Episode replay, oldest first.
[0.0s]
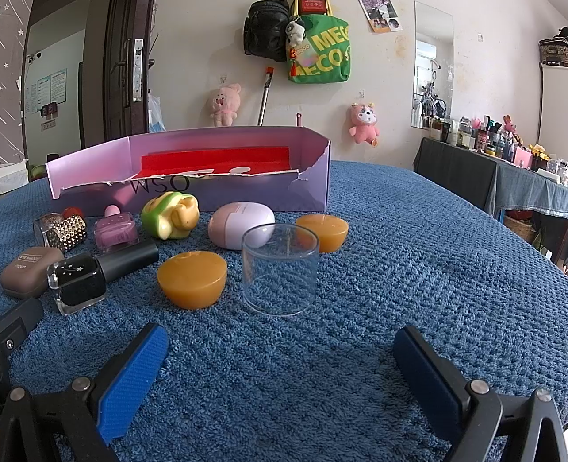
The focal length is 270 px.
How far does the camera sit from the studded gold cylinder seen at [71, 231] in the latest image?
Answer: Approximately 6.8 in.
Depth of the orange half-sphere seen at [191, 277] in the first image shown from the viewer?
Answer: Estimated at 5.0 in.
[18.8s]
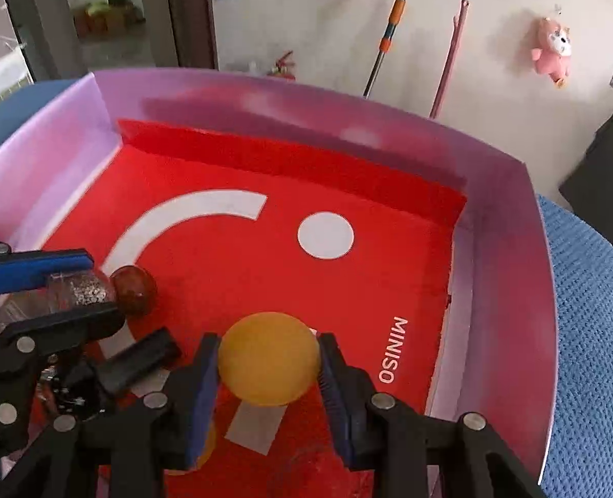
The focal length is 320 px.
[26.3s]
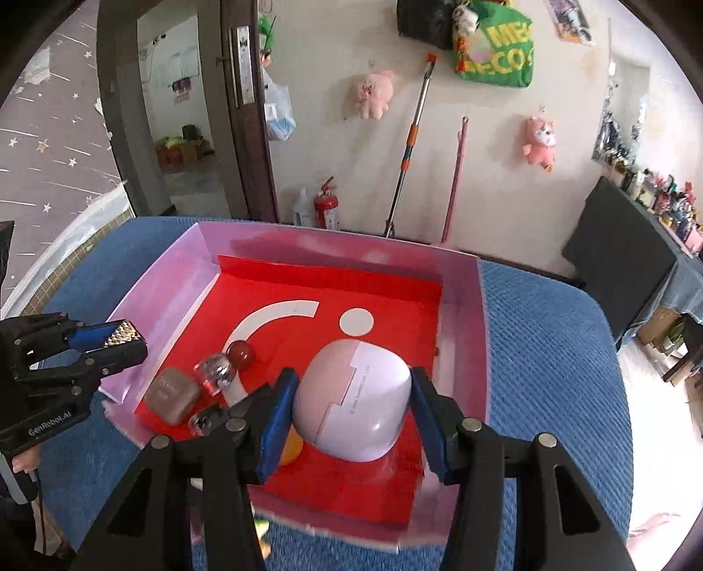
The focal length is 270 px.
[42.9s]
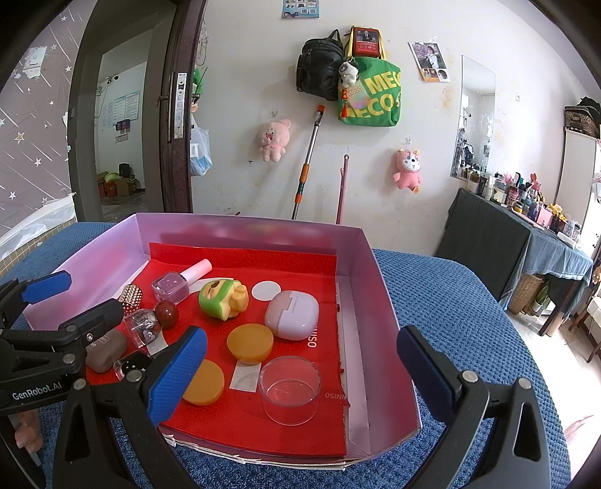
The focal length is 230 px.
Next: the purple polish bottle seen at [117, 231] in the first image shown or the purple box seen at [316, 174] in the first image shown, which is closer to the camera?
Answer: The purple polish bottle, by the look of it.
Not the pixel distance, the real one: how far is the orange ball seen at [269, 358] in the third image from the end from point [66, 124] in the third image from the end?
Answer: Roughly 9.0 in.
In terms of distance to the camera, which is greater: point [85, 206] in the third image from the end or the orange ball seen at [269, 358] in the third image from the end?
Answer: Point [85, 206] in the third image from the end is further.
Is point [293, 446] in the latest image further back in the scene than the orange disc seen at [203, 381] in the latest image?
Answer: No
